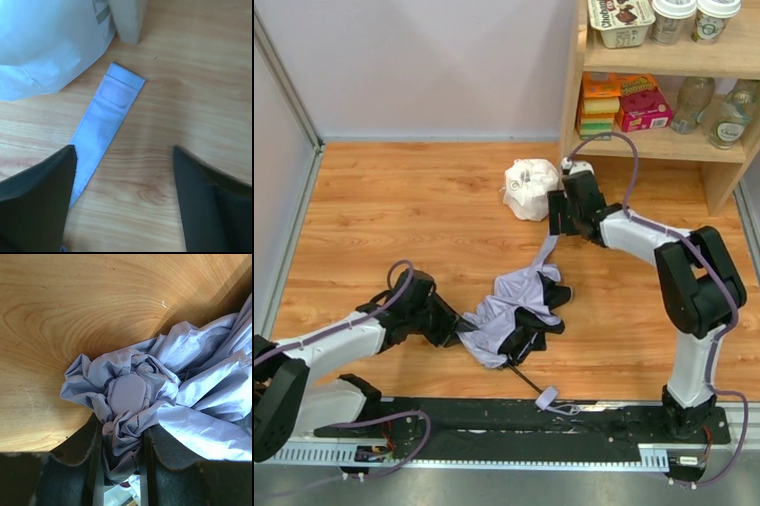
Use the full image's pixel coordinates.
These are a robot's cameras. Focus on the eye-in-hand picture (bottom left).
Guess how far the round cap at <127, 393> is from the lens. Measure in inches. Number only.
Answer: 4.5
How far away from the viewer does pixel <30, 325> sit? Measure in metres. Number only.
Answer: 0.083
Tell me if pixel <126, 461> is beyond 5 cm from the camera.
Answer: Yep
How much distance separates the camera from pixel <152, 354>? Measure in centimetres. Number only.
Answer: 14.0
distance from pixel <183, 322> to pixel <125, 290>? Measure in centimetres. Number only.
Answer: 5.3
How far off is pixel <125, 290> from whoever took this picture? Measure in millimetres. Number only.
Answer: 100
